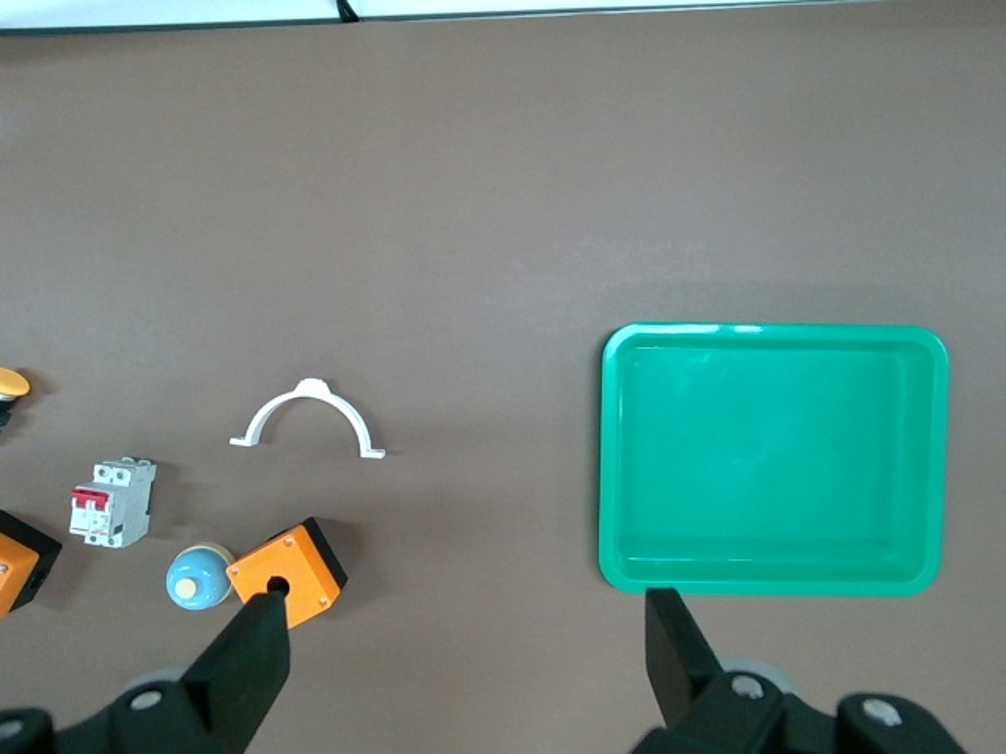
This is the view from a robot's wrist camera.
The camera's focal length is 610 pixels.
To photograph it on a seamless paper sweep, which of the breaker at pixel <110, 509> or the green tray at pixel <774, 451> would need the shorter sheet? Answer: the breaker
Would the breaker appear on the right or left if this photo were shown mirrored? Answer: right
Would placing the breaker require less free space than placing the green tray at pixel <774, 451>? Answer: yes
